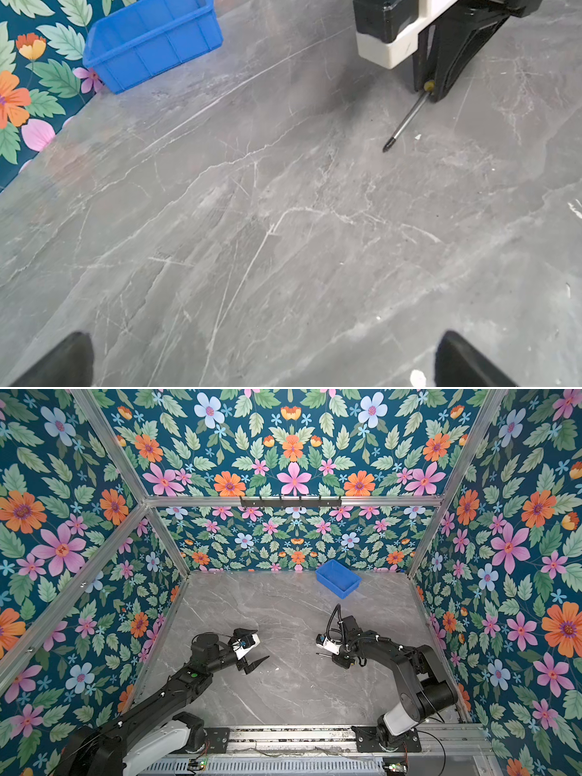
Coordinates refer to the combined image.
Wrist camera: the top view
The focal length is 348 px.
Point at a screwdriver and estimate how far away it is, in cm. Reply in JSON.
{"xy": [407, 120], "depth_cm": 32.3}
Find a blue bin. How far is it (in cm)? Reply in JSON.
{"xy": [153, 36], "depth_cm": 48.5}
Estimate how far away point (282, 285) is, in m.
0.263
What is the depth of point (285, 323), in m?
0.245
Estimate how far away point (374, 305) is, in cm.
23.4
